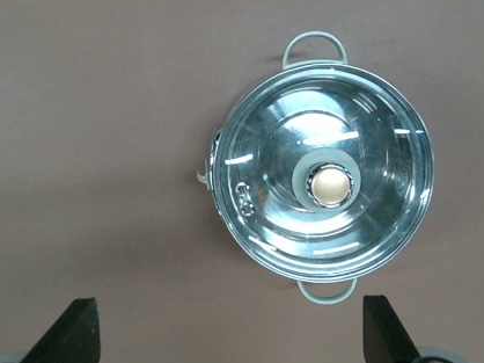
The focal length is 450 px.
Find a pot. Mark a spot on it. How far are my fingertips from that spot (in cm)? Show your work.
Where the fingertips would meet: at (231, 304), depth: about 16.4 cm
Pot: at (319, 174), depth: about 44.1 cm
Ahead = object depth - fingertip depth = 44.1 - 16.4 = 27.7 cm
Right of the fingertips: about 6.8 cm
Down from the fingertips: about -2.7 cm
Straight-line distance = sqrt(ahead^2 + right^2 + down^2) = sqrt(27.7^2 + 6.8^2 + (-2.7)^2) = 28.6 cm
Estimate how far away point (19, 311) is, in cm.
63.4
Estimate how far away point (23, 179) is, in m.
0.618
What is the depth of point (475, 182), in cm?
61.7
